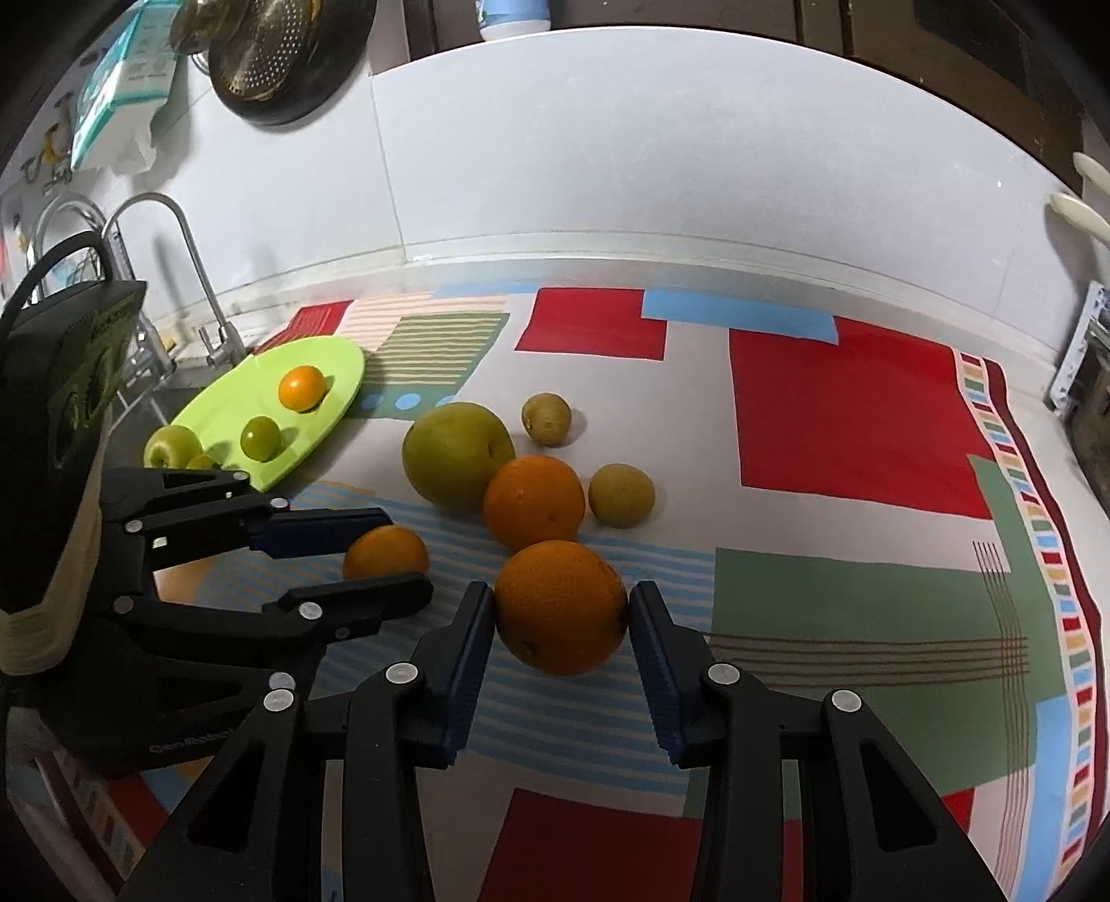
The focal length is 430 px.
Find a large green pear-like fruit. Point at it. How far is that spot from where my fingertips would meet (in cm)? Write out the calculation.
Where the fingertips would meet: at (564, 594), depth ≈ 12.9 cm
Large green pear-like fruit: at (457, 455), depth ≈ 17.0 cm
Forward = object depth - fingertip depth = 17.0 - 12.9 = 4.1 cm
Right of the fingertips ≈ -4.3 cm
Down from the fingertips ≈ -4.5 cm
Total distance = √(forward² + right² + down²) = √(4.1² + (-4.3)² + (-4.5)²) = 7.5 cm
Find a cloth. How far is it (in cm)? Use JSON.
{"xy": [853, 415], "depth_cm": 22.1}
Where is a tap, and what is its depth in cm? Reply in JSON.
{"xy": [235, 345], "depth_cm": 37.6}
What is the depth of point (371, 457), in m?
0.231
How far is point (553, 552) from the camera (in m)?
0.121
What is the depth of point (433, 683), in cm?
7.6
